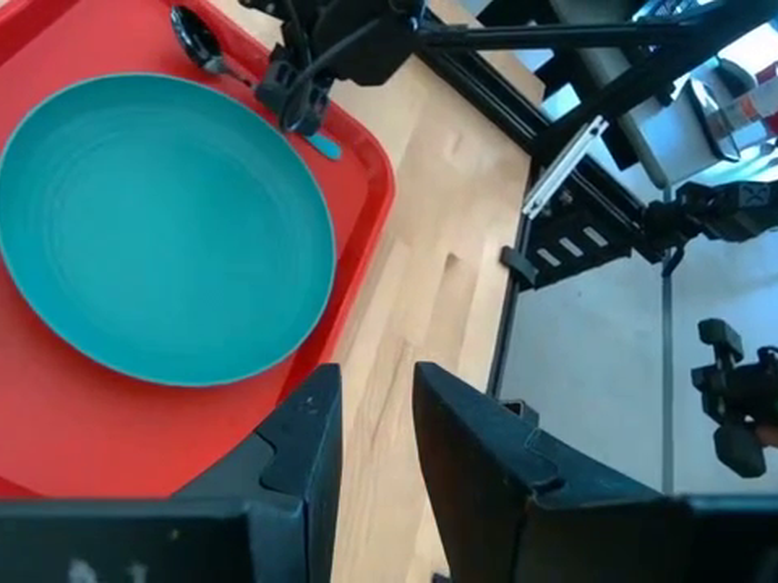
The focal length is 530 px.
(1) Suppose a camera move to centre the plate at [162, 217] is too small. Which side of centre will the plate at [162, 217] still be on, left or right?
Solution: left
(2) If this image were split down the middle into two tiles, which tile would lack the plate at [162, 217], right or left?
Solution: right
